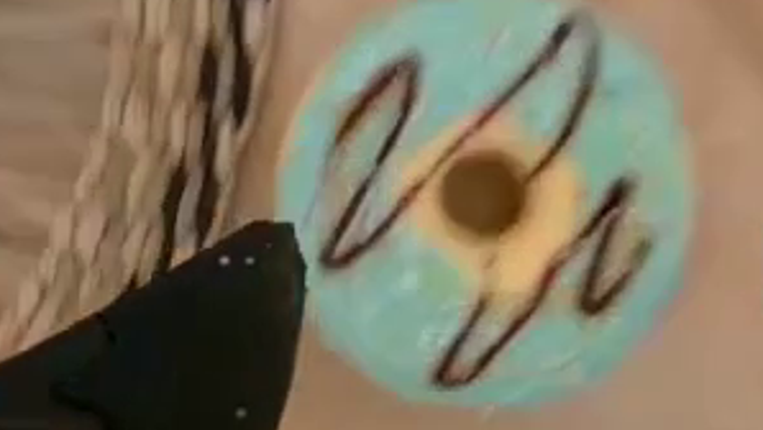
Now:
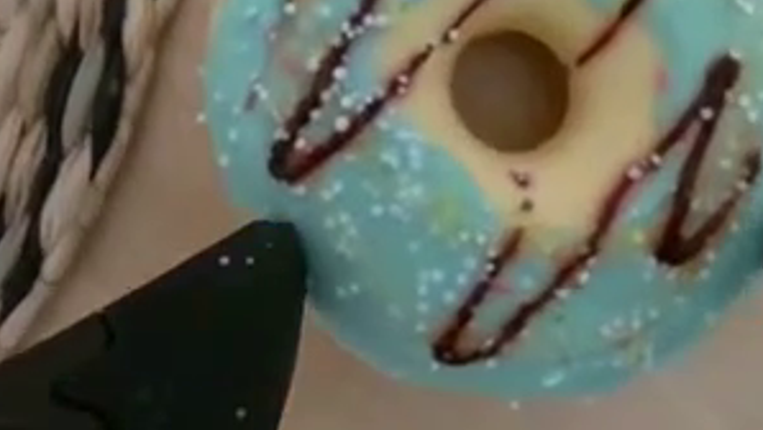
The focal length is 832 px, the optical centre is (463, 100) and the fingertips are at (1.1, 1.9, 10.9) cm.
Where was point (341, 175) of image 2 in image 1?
[370, 263]
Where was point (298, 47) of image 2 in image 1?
[340, 179]
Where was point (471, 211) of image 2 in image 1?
[454, 284]
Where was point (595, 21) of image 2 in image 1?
[540, 157]
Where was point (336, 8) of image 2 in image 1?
[364, 154]
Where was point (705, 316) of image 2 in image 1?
[617, 348]
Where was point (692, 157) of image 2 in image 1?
[602, 243]
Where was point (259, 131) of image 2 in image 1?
[314, 236]
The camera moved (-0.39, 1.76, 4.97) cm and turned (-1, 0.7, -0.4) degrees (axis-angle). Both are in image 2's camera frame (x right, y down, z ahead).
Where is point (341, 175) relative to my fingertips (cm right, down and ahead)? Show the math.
In image 1: (370, 263)
Lens distortion: small
With the camera's turn undone = (370, 263) rotated by (1, -0.7, 0.4) degrees = (359, 248)
Disparity in y = 248 - 175 = 73 px
Pixels from centre = 248 - 100 = 148 px
Depth = (focal length · move down - pixels from centre · move ahead) / disparity = (832 · 1.76 - 148 · 4.97) / 73 = (1464.32 - 735.56) / 73 = 728.76 / 73 = 10.0 cm
Right of the camera = (x - centre x) · depth / focal length = (341 - 463) · 10.0 / 832 = -1.5 cm
Down from the camera = (y - centre y) · depth / focal length = (175 - 100) · 10.0 / 832 = 0.9 cm
From the fingertips = (right, down, depth) - fingertips = (-1.5, 0.9, 10.0) - (1.1, 1.9, 10.9) = (-2.6, -1.0, -0.9) cm
Would closing now pinch that exact spot? maybe
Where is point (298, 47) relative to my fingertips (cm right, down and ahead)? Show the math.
In image 1: (340, 179)
Lens distortion: small
With the camera's turn undone = (340, 179) rotated by (1, -0.7, 0.4) degrees = (329, 164)
Disparity in y = 164 - 47 = 117 px
Pixels from centre = 164 - 100 = 64 px
Depth = (focal length · move down - pixels from centre · move ahead) / disparity = (832 · 1.76 - 64 · 4.97) / 117 = (1464.32 - 318.08) / 117 = 1146.24 / 117 = 9.8 cm
Right of the camera = (x - centre x) · depth / focal length = (298 - 463) · 9.8 / 832 = -1.9 cm
Down from the camera = (y - centre y) · depth / focal length = (47 - 100) · 9.8 / 832 = -0.6 cm
From the fingertips = (right, down, depth) - fingertips = (-1.9, -0.6, 9.8) - (1.1, 1.9, 10.9) = (-3.0, -2.5, -1.1) cm
Would closing now pinch that exact spot? no
